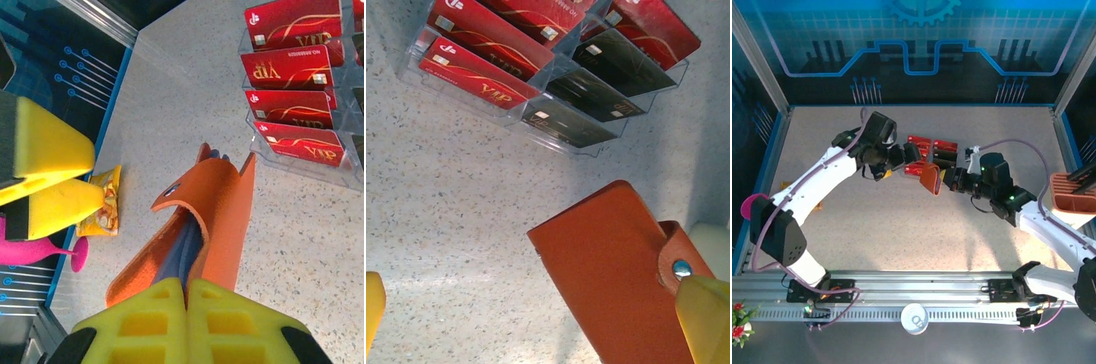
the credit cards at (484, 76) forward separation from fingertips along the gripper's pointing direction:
170 millimeters
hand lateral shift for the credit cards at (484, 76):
Left 36 millimeters
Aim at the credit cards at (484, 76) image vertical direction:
Up
